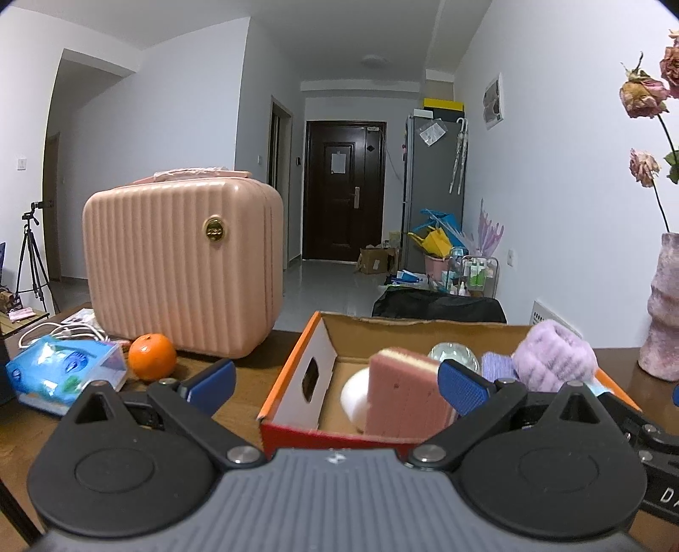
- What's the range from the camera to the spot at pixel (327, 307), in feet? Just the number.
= 9.4
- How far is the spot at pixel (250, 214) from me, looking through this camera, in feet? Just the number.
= 1.1
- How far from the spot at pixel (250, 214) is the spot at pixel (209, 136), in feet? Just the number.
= 8.4
